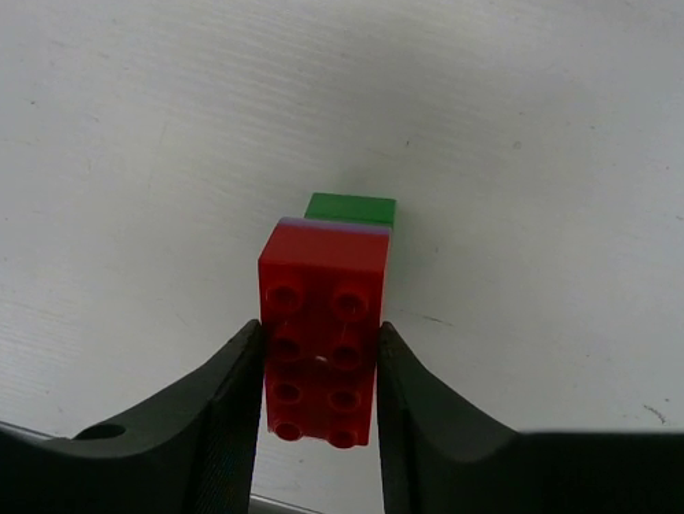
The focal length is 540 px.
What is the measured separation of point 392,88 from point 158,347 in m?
0.16

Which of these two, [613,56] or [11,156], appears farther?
[11,156]

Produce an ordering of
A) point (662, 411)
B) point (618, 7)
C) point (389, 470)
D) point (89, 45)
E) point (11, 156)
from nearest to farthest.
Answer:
point (389, 470), point (618, 7), point (89, 45), point (11, 156), point (662, 411)

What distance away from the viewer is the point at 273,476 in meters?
0.30

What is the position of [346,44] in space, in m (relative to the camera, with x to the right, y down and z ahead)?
(0.001, -0.069, 0.177)

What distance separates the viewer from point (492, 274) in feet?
0.70

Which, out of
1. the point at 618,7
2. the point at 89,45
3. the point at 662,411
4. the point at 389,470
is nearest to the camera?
the point at 389,470

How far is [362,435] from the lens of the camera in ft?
0.51

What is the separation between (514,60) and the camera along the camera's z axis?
17.4cm

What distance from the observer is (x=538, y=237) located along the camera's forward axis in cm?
20.5

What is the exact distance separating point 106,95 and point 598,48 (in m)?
0.17

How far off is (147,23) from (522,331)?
0.18m

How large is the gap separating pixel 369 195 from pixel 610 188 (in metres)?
0.09

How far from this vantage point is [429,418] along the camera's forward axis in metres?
0.08

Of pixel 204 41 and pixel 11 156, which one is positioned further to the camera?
pixel 11 156

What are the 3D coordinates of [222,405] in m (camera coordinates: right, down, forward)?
(-0.021, 0.026, 0.095)

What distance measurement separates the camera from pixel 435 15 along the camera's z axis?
17.0cm

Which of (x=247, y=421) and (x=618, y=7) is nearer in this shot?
(x=247, y=421)

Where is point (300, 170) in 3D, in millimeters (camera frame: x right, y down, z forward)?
(-15, -32, 202)

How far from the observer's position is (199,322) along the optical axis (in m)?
0.24

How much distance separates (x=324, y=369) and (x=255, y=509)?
0.21 metres

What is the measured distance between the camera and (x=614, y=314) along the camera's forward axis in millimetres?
218

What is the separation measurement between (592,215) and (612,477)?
18.4 centimetres
